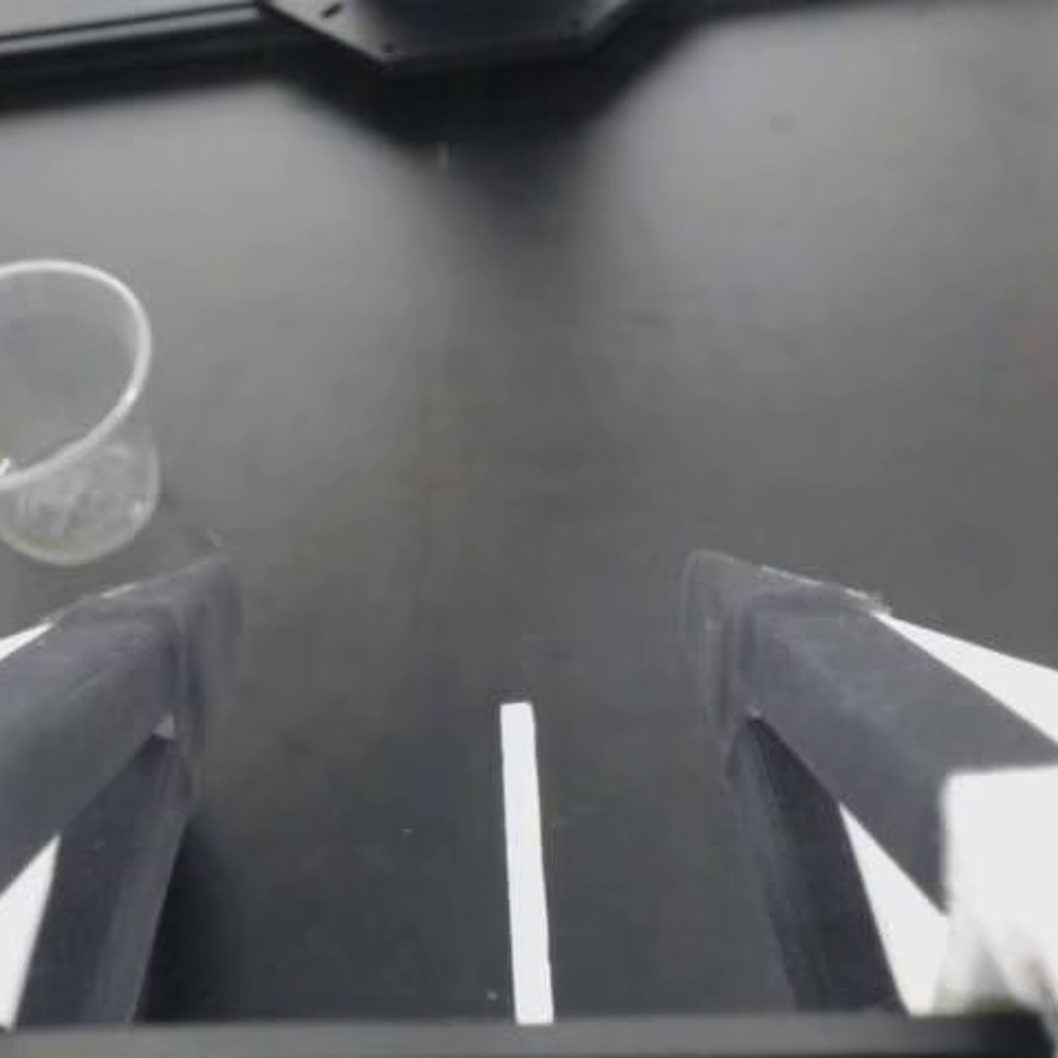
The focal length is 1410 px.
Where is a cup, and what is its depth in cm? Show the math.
Position in the image: (3, 391)
Edges: (7, 265), (7, 543)
Size in pixels = 543 - 265 = 278 px
Physical size ~ 9.3 cm
Distance = focal length * physical size / size in pixels = 1410 * 9.3 / 278 = 47.2 cm
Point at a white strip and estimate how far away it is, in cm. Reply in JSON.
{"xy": [532, 970], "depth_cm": 38.9}
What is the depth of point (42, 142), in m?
0.613
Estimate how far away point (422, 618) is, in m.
0.456
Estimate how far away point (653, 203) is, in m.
0.548
